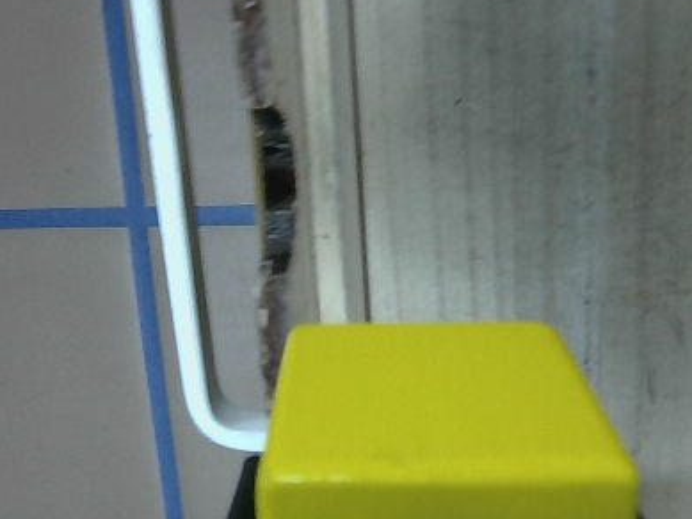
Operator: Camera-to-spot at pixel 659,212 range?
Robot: Around 26.6 cm.
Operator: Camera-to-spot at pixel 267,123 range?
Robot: Around 21.5 cm.
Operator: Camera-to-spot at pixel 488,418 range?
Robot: Around 11.9 cm.
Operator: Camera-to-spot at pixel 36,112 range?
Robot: Around 39.9 cm.
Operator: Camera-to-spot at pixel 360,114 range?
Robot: Around 26.7 cm.
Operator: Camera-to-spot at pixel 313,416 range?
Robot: Around 12.0 cm.
